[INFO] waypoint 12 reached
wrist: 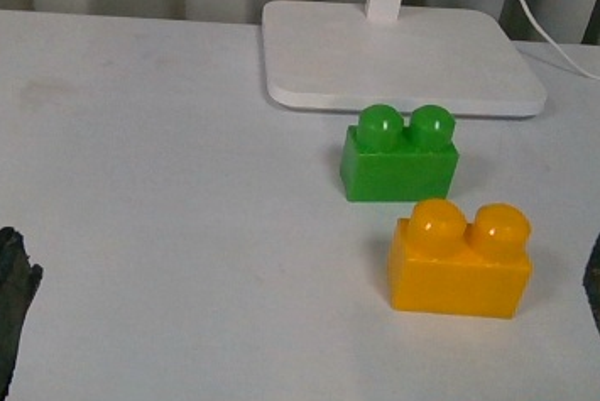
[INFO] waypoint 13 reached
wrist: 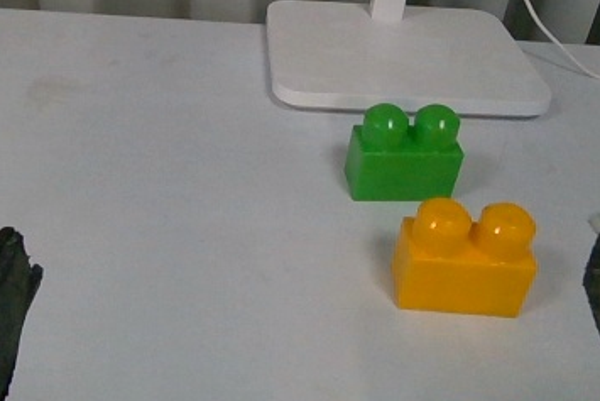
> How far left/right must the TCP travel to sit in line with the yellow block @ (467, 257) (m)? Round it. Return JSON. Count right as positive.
{"right_m": 0.10}
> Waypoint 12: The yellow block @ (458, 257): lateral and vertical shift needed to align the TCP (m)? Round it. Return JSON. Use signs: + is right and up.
{"right_m": 0.10, "up_m": -0.15}
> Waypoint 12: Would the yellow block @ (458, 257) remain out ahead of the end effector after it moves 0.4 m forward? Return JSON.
{"result": false}
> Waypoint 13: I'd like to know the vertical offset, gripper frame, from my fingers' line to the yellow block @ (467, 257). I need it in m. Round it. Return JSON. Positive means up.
{"up_m": -0.15}
